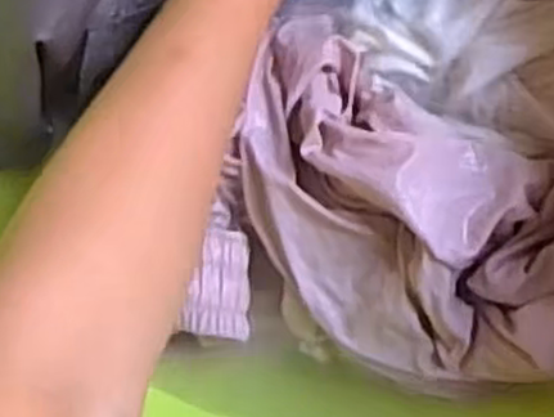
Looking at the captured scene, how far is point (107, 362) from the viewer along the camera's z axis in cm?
32.5

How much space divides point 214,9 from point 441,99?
0.392 ft

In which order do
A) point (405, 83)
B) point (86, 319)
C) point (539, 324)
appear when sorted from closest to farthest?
point (86, 319) → point (539, 324) → point (405, 83)

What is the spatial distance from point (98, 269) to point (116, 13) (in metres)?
0.15

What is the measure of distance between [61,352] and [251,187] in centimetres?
15.0

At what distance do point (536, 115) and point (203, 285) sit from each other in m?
0.16

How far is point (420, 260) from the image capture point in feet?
1.37

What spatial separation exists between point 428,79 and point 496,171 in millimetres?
57

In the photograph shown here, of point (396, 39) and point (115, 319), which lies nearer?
point (115, 319)

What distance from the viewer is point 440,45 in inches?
17.46

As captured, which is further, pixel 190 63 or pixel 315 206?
pixel 315 206

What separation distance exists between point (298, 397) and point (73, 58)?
18.6 cm

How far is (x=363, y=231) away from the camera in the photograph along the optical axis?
0.43m

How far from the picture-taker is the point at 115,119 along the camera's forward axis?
0.36m

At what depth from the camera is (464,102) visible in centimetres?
44.4

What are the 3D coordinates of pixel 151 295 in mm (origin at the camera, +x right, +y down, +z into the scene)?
(-44, 31, 347)

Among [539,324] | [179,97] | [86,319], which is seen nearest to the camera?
[86,319]

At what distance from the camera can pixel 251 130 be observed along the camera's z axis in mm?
441

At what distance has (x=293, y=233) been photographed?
43.7 centimetres

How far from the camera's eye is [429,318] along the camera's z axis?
0.43 m

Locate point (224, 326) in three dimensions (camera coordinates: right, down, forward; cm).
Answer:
(-2.4, 5.3, 44.2)

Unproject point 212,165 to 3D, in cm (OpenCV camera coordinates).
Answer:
(-2.6, -1.7, 39.3)

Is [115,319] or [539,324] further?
[539,324]
